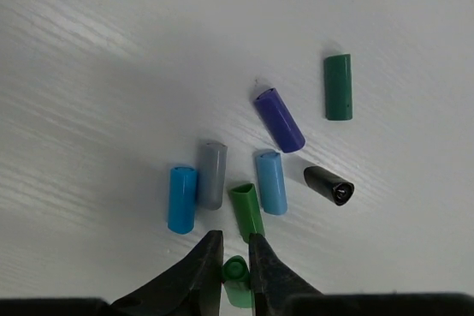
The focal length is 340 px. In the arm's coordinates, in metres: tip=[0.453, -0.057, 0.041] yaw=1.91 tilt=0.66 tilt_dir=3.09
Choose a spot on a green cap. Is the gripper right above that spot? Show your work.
Green cap: pixel (236, 284)
Going straight down, the gripper lands at: (223, 220)
Offset right in the picture ≈ -0.004 m
Offset up in the picture ≈ -0.015 m
Picture right, in the arm's axes = (cos(yaw), sin(yaw)) = (cos(1.91), sin(1.91)) = (-0.333, 0.943)
Picture up, in the arm's axes = (-sin(yaw), cos(yaw)) = (-0.943, -0.333)
Move = offset right × picture right + offset up × picture up = -0.004 × (-0.333, 0.943) + (-0.015) × (-0.943, -0.333) = (0.015, 0.001) m
Target = tip + move = (0.453, -0.057) + (0.015, 0.001) = (0.468, -0.056) m
Distance to move = √(0.015² + 0.001²) = 0.015 m
Lined up (within 0.02 m)? 0.015 < 0.02, so yes
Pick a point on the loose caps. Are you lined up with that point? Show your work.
Loose caps: pixel (270, 181)
Going straight down, the gripper lands at: (223, 220)
Offset right in the picture ≈ 0.022 m
Offset up in the picture ≈ 0.020 m
Picture right, in the arm's axes = (cos(yaw), sin(yaw)) = (cos(1.91), sin(1.91)) = (-0.333, 0.943)
Picture up, in the arm's axes = (-sin(yaw), cos(yaw)) = (-0.943, -0.333)
Move = offset right × picture right + offset up × picture up = 0.022 × (-0.333, 0.943) + 0.020 × (-0.943, -0.333) = (-0.026, 0.014) m
Target = tip + move = (0.453, -0.057) + (-0.026, 0.014) = (0.427, -0.043) m
Distance to move = √((-0.026)² + 0.014²) = 0.030 m
Lined up (within 0.02 m)? 0.030 ≥ 0.02, so no
